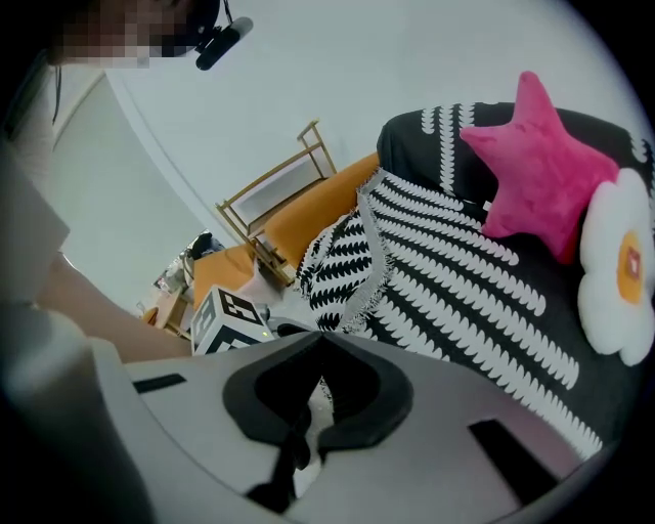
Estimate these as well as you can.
The black-and-white patterned blanket at pixel column 461, row 288 sits 22 cm from the camera.
When the point at column 228, row 286 and the point at column 386, row 159 are compared by camera distance, the farther is the point at column 228, row 286.
Judging by eye, the point at column 310, row 213 is 49 cm from the camera.
The 3D distance between the point at column 436, row 290 and the black-and-white patterned blanket at pixel column 461, row 288 comes to 5 cm.
The point at column 212, row 216 lies at roughly 90 cm from the camera.
The distance between the lens and the point at column 445, row 303 is 22 cm.
